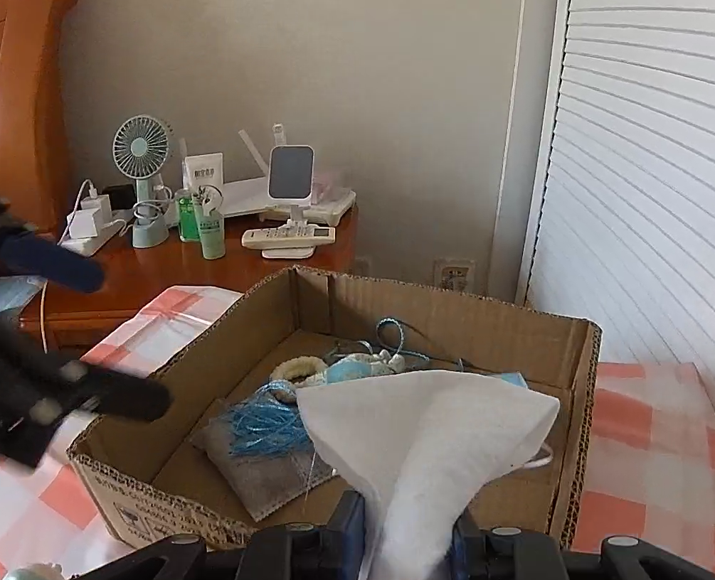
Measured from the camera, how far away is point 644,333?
544 millimetres

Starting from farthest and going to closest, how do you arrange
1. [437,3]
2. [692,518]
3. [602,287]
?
[437,3], [602,287], [692,518]

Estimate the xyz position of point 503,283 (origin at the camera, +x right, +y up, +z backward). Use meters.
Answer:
(0.300, 0.018, -1.076)

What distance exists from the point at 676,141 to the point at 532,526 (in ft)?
1.42

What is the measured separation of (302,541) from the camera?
0.09 m

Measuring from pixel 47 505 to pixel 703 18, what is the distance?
2.310 feet

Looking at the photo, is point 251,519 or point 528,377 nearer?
point 251,519

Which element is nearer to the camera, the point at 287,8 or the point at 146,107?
the point at 287,8

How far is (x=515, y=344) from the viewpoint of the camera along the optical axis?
394 millimetres

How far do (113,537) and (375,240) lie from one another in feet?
2.80

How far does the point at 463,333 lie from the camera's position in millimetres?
408

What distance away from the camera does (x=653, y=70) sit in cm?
51.3

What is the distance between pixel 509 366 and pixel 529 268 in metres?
0.64

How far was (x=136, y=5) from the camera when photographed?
2.763 ft

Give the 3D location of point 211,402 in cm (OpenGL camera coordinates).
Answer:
(-10.6, -7.8, -36.7)

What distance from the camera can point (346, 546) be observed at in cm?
9.2

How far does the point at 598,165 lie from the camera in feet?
2.26

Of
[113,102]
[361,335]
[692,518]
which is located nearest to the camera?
[692,518]

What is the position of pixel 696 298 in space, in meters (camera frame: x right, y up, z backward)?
(0.323, 0.004, -0.438)

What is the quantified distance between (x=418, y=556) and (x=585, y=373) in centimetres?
27.1

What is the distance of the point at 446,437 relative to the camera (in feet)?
0.43

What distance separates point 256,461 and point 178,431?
0.231 feet

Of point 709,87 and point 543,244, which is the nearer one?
point 709,87
